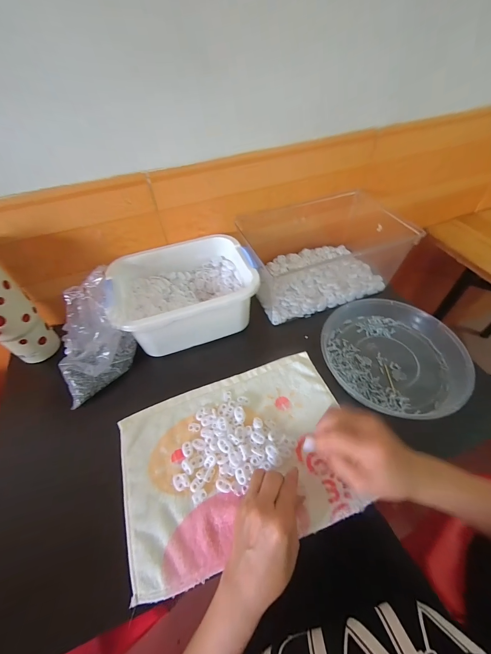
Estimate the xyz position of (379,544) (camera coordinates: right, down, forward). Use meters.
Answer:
(0.227, 0.368, 0.457)

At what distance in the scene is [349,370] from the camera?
471 millimetres

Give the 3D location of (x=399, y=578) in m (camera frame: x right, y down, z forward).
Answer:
(0.243, 0.396, 0.425)

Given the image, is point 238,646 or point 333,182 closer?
point 238,646

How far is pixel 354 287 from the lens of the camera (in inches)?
22.14

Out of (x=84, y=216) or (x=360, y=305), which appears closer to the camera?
(x=84, y=216)

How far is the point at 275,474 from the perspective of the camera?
0.338 meters

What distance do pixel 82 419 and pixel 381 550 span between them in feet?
2.016

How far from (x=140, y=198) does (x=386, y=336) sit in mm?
513

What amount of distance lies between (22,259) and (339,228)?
67.3cm

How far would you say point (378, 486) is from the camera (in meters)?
0.284

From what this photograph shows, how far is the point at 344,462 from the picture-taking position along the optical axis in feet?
1.006

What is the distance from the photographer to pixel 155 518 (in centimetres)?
34.6

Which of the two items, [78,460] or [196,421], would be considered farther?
[78,460]

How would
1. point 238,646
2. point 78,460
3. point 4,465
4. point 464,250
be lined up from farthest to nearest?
1. point 464,250
2. point 78,460
3. point 4,465
4. point 238,646

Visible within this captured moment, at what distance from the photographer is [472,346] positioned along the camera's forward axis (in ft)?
4.930

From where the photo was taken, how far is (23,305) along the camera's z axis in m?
0.453

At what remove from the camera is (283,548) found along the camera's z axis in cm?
27.7

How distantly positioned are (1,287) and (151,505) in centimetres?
39.3

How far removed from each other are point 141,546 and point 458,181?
3.535 ft

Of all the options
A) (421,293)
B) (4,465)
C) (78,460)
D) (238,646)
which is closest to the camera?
(238,646)

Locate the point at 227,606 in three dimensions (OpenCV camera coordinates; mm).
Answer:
(-19, 292, 282)

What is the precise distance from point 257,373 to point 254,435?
4.51 inches
